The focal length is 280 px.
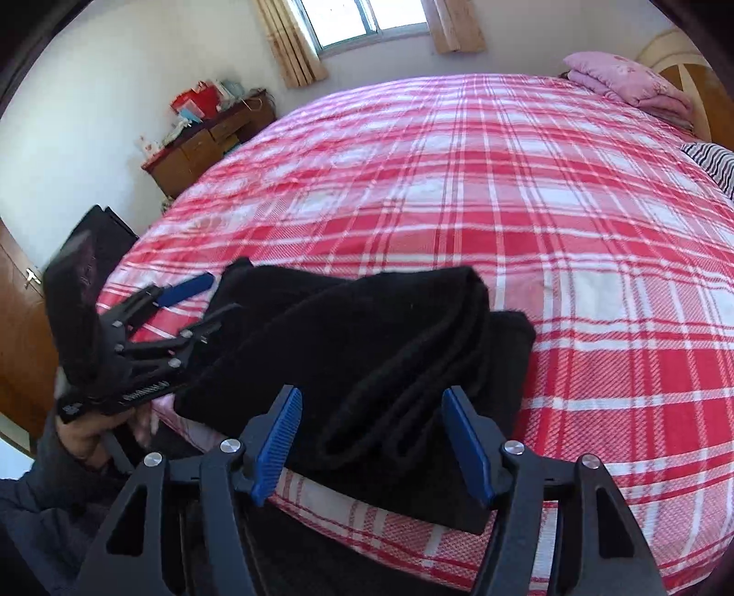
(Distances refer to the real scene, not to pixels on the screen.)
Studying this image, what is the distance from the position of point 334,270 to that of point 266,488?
0.791 ft

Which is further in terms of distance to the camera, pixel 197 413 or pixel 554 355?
pixel 197 413

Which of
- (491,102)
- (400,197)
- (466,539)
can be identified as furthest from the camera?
(491,102)

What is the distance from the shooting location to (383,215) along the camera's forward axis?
320 millimetres

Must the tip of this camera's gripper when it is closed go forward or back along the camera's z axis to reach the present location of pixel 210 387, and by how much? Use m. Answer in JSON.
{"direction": "forward", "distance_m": 0.077}

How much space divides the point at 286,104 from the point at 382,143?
2434 mm

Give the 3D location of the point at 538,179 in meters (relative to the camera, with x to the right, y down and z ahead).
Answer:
(0.214, -0.170, 0.283)

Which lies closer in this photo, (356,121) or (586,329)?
(586,329)

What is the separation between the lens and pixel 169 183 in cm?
168.9

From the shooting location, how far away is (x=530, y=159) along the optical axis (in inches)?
12.63

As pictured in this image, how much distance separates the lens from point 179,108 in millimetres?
1557

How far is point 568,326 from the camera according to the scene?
0.163 m

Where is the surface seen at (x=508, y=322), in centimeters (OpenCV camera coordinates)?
(9.1, 0.7, 16.9)

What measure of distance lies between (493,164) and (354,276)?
0.262m

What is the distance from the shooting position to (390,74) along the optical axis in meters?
1.670

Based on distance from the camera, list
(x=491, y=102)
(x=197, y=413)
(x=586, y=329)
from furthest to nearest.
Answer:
(x=491, y=102) → (x=197, y=413) → (x=586, y=329)

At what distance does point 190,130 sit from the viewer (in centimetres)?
153.8

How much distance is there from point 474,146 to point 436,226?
0.768ft

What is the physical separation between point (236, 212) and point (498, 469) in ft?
1.778

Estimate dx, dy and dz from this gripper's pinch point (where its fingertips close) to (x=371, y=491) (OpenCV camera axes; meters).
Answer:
(0.000, 0.073, 0.019)

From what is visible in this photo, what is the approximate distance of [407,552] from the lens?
0.422 feet

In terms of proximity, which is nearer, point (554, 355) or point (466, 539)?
point (466, 539)

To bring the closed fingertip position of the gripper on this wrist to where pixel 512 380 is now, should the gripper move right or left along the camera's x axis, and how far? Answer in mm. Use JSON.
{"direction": "right", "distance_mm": 84}

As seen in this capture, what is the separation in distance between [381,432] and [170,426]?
0.290m

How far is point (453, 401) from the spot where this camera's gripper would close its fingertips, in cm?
4.3

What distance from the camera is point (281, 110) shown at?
211.7 centimetres

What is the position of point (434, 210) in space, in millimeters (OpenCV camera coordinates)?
(73, -115, 298)
